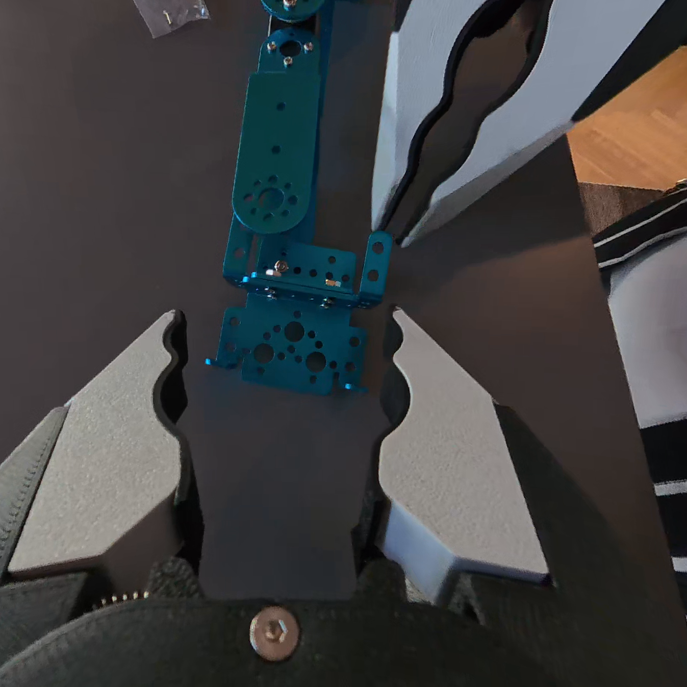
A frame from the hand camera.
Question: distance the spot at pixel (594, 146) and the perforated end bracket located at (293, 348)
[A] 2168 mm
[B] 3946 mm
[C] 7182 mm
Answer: [A]

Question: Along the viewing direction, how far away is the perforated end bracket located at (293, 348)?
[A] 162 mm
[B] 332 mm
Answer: [A]

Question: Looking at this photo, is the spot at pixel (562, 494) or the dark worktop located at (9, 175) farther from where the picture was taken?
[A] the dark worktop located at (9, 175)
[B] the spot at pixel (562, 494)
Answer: [A]

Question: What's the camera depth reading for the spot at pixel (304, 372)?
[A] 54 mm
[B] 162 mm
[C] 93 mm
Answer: [B]

